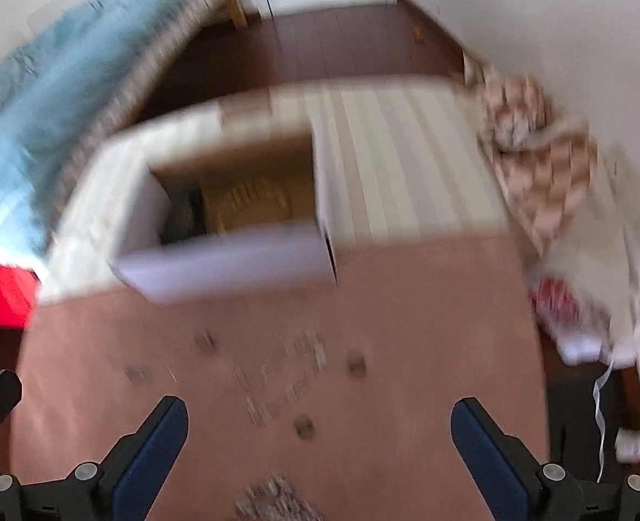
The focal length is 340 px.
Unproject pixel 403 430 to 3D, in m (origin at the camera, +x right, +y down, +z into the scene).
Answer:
(0.060, 0.119, 0.212)

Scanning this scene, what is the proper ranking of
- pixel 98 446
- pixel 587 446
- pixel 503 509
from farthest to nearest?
pixel 587 446, pixel 98 446, pixel 503 509

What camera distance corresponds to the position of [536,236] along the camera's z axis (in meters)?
0.570

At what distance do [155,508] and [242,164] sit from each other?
1.055 feet

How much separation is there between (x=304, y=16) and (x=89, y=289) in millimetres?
2213

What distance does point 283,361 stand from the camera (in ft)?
0.825

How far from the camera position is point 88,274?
0.337m

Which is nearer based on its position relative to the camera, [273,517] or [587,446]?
[273,517]

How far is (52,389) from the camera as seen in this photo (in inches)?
10.51

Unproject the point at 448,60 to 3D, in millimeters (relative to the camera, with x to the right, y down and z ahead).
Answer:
(579, -937, 1274)

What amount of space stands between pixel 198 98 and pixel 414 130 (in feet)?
4.442

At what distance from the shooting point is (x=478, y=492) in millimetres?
178

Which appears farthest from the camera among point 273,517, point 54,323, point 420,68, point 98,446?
point 420,68

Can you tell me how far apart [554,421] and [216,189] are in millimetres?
740

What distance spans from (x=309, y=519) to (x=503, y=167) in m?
0.723

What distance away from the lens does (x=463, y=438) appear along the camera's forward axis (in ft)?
0.282

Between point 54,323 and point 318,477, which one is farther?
point 54,323

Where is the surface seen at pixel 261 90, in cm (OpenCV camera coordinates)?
(-24.3, -73.4, 130.0)

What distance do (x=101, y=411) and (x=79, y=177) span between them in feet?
1.571

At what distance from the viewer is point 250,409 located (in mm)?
235

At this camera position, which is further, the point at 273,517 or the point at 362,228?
the point at 362,228

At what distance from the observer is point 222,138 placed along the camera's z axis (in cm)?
41.0

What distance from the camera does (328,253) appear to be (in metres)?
0.243
